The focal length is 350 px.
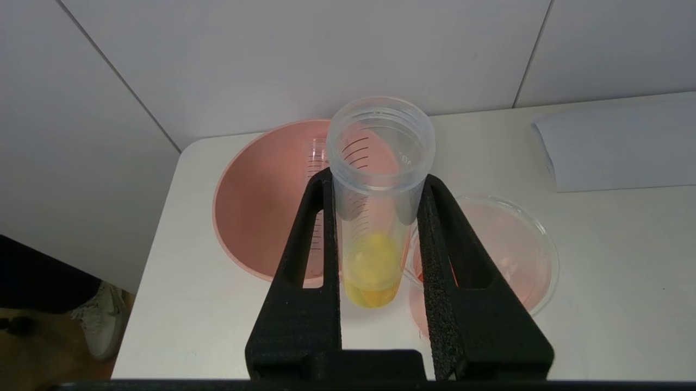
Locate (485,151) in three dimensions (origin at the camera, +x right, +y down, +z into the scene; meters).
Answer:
(0.145, -0.043, 0.362)

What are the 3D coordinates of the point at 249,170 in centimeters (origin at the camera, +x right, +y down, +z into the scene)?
(-8.4, -2.0, 31.0)

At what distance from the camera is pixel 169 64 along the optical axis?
1.104ft

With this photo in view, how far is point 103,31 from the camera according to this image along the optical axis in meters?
0.31

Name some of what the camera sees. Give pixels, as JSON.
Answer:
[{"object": "beaker", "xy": [535, 239]}, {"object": "clear graduated tube", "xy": [317, 157]}]

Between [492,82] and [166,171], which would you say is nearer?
[492,82]

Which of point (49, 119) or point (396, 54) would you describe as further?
point (49, 119)

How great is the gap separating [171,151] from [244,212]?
0.20 meters

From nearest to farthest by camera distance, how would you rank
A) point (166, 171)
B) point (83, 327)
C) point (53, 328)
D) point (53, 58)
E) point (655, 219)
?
point (655, 219) → point (53, 58) → point (166, 171) → point (83, 327) → point (53, 328)

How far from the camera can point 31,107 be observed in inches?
14.80

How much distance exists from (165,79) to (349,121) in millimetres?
310

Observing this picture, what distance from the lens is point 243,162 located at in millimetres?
303

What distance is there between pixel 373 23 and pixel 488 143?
0.17 metres

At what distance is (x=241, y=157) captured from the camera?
301 mm

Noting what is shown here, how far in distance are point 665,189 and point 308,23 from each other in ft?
1.16

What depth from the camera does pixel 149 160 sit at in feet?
1.50

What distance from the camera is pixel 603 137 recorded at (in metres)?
0.35

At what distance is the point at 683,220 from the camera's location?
29.7 centimetres
